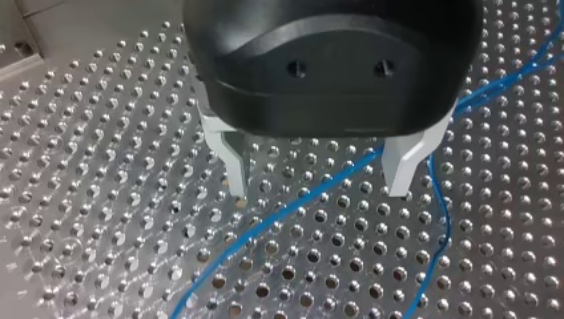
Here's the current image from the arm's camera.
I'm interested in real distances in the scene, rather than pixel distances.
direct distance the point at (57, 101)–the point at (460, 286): 0.316 m
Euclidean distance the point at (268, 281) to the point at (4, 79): 0.257 m
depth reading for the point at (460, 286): 0.264 m
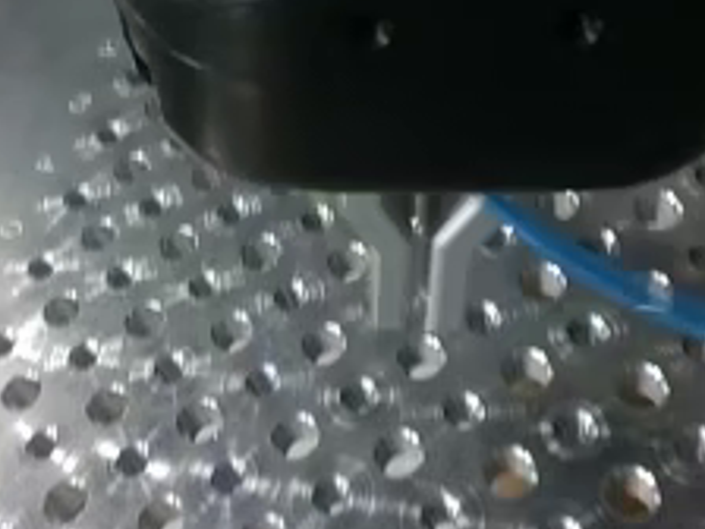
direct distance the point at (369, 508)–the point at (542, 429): 0.034 m
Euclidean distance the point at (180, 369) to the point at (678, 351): 0.096 m
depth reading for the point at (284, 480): 0.175 m
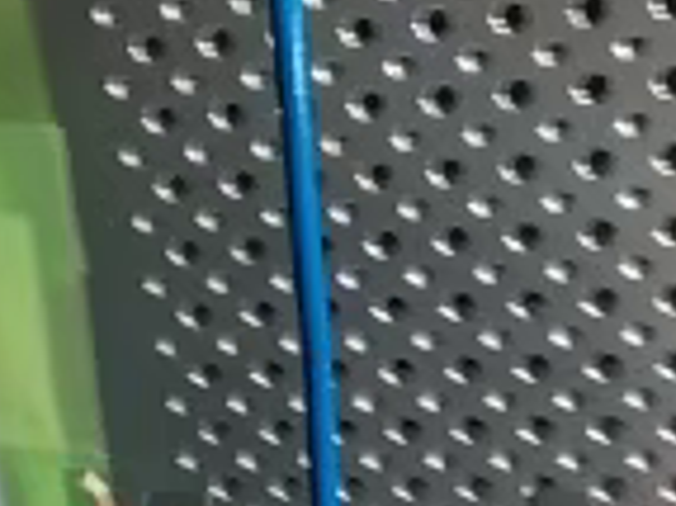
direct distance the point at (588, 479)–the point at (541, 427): 0.021 m
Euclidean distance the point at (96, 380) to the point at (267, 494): 0.064 m
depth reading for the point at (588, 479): 0.416 m
